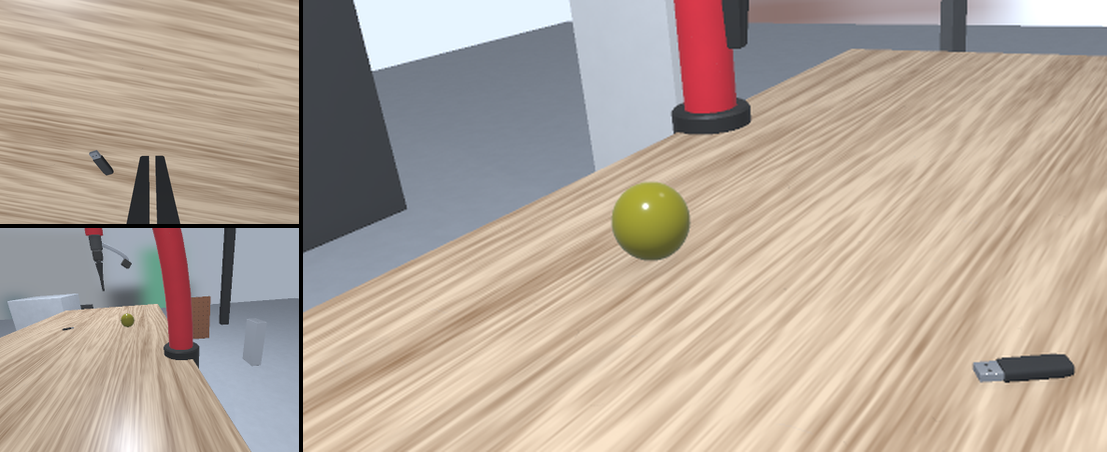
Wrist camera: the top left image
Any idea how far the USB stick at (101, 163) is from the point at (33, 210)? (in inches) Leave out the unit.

8.0

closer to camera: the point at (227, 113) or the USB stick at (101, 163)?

point at (227, 113)

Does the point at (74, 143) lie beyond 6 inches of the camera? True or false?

true

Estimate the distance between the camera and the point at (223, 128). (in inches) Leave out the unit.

11.9

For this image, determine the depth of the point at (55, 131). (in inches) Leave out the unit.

12.5

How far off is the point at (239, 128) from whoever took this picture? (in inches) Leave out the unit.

11.8

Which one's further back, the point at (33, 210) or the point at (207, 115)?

point at (33, 210)

